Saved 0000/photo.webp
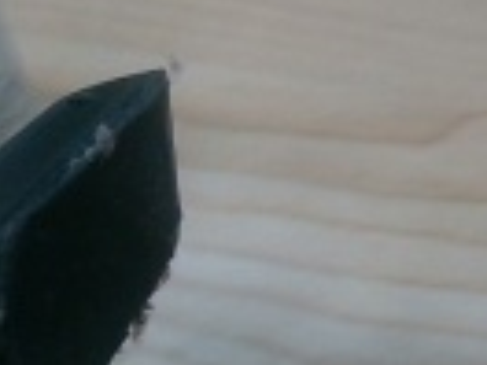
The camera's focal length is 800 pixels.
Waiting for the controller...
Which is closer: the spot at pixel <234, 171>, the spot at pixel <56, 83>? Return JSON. {"estimate": "spot at pixel <234, 171>"}
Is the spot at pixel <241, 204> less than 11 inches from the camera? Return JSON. {"estimate": true}
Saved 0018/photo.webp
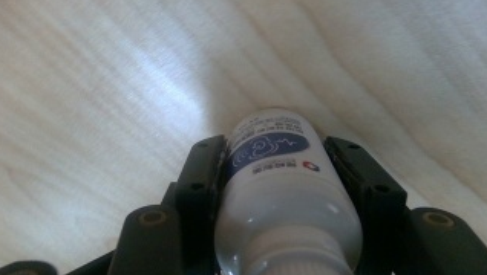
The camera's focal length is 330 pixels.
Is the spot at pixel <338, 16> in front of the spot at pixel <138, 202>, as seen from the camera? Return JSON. {"estimate": true}
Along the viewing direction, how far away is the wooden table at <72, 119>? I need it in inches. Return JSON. {"estimate_in": 4.4}
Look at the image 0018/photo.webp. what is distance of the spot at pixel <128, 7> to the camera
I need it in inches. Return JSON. {"estimate_in": 3.8}
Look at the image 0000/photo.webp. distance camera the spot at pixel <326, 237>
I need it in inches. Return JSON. {"estimate_in": 6.1}
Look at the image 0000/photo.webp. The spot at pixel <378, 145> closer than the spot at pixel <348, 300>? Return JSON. {"estimate": false}
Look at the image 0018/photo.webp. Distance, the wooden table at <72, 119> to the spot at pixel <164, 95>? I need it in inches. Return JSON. {"estimate_in": 1.3}
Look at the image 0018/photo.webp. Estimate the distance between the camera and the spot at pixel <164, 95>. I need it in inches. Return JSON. {"estimate_in": 4.2}
